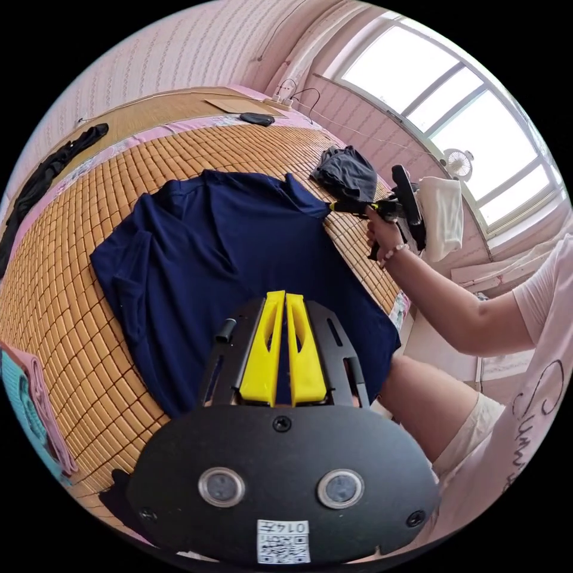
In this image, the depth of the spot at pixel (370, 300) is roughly 419 mm.
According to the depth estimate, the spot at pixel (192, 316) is 252 mm from the camera.
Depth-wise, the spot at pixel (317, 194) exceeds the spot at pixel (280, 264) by 152 mm.
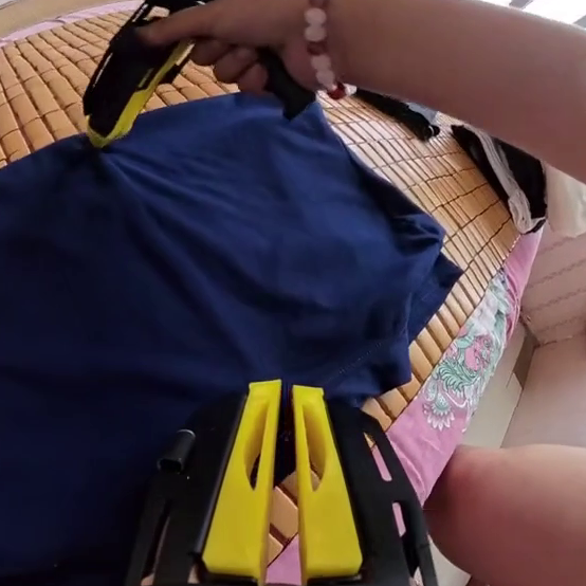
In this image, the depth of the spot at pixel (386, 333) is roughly 255 mm.
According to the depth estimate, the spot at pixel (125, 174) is 245 mm from the camera.
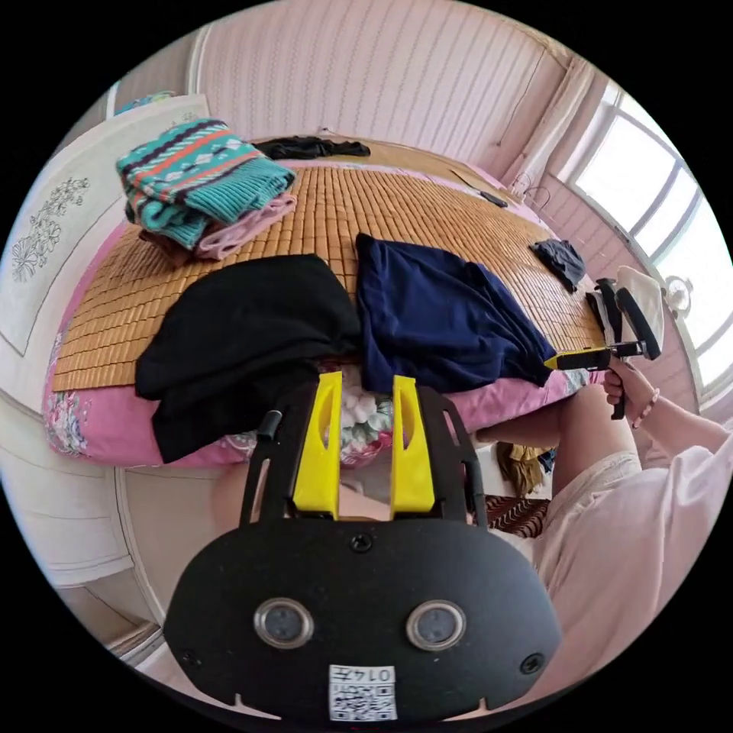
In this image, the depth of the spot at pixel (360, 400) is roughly 310 mm.
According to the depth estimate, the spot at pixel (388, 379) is 305 mm from the camera.
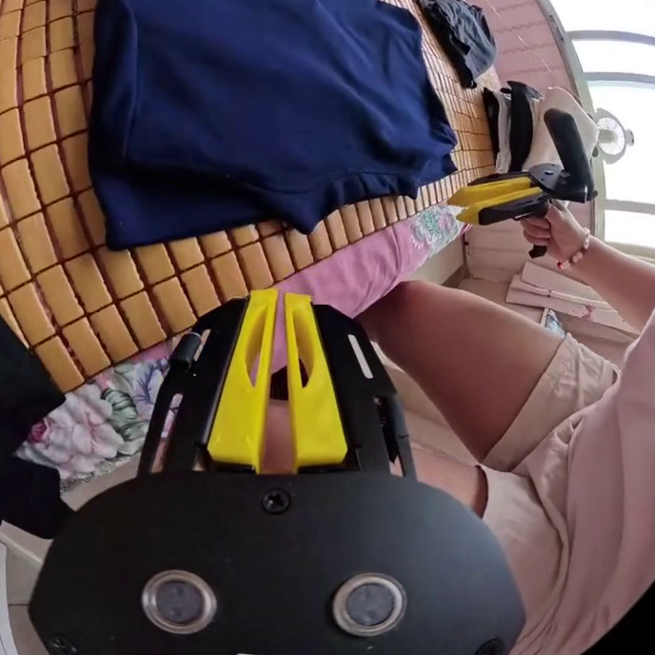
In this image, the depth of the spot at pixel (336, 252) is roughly 310 mm.
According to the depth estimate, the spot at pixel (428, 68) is 379 mm from the camera.
